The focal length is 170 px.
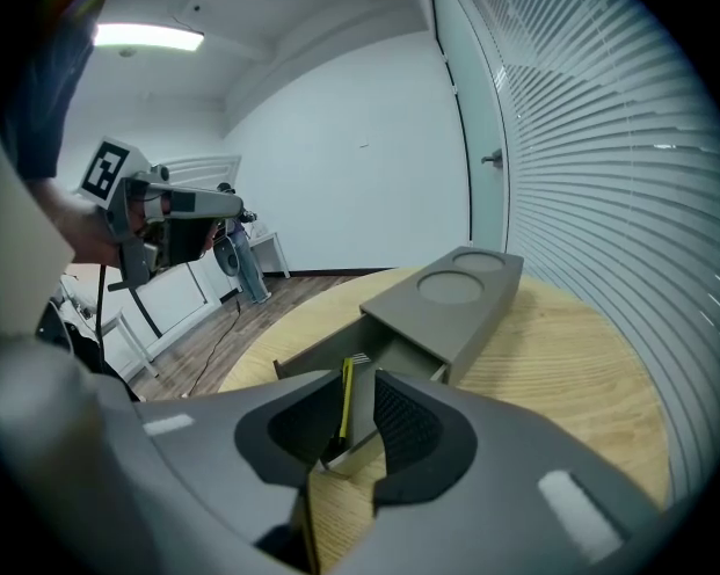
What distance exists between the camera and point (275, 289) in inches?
92.46

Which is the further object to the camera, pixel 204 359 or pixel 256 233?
pixel 256 233

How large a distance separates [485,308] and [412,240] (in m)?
1.70

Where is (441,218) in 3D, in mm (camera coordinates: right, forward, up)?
(755, 1485, 641)

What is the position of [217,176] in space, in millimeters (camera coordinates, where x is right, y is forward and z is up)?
(-2220, 2001, 1729)

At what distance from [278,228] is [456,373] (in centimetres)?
263.1

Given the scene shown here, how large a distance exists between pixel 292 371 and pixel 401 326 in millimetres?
114

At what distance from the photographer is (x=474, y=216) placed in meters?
1.22

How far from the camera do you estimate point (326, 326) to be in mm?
285

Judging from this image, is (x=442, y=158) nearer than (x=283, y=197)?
Yes

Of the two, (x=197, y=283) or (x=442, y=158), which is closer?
(x=442, y=158)

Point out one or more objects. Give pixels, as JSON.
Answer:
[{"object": "utility knife", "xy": [346, 398]}]

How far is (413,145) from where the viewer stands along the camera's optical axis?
49.00 inches

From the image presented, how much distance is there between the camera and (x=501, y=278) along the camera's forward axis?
17.6cm

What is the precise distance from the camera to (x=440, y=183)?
133.2 cm

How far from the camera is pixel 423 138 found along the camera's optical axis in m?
1.18

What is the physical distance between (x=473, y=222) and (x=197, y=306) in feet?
12.14

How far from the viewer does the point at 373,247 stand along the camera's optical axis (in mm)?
1906
